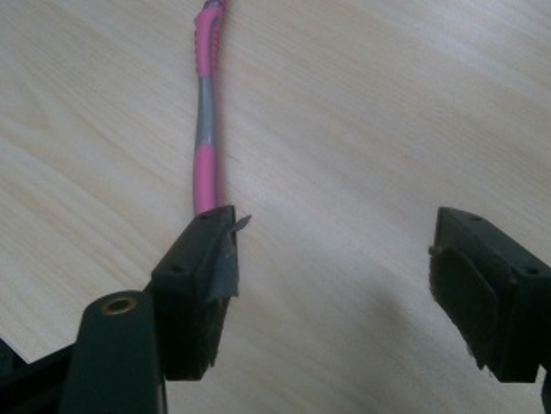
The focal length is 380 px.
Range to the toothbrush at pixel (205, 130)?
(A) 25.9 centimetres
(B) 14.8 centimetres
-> (B) 14.8 centimetres
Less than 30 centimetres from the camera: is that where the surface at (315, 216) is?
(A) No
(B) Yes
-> (B) Yes
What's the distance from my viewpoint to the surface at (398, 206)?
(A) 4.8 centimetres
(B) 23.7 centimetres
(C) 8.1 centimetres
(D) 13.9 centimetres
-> (D) 13.9 centimetres
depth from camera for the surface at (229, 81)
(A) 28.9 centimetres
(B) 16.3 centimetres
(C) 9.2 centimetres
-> (B) 16.3 centimetres
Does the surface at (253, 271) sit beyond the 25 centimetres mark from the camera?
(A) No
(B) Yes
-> (A) No
